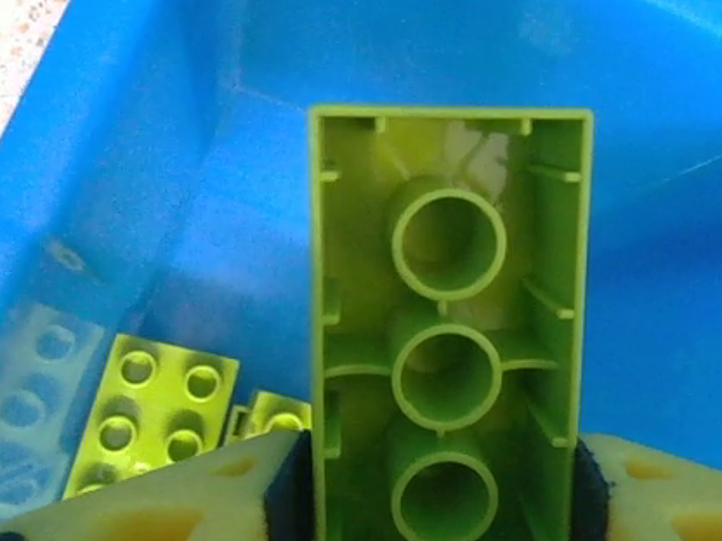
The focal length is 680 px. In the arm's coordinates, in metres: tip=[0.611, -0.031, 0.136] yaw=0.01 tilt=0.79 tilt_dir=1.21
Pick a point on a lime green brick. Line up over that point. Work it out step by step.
Lime green brick: pixel (450, 325)
Where the gripper would land: (437, 467)
Error right in the image ≈ -0.003 m
Error up in the image ≈ 0.018 m
Image right, in the arm's axes = (cos(yaw), sin(yaw)) = (cos(0.01), sin(0.01)) = (1.000, 0.010)
Image up, in the arm's axes = (-sin(yaw), cos(yaw)) = (-0.010, 1.000)
Move = error right × image right + error up × image up = -0.003 × (1.000, 0.010) + 0.018 × (-0.010, 1.000) = (-0.003, 0.018) m
Goal = tip + move = (0.611, -0.031) + (-0.003, 0.018) = (0.608, -0.013) m
Length of the move = √((-0.003)² + 0.018²) = 0.018 m
Lined up already (within 0.02 m)? 0.018 < 0.02, so yes
